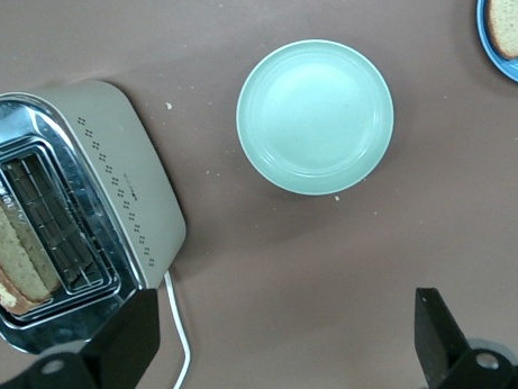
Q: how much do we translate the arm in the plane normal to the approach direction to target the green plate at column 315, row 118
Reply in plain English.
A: 0.3 inches to the right and 1.8 inches up in the gripper frame.
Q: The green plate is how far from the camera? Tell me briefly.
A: Roughly 22.3 inches.
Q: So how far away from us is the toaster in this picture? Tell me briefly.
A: Looks like 16.9 inches.
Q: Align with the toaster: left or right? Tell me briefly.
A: Left, I think.
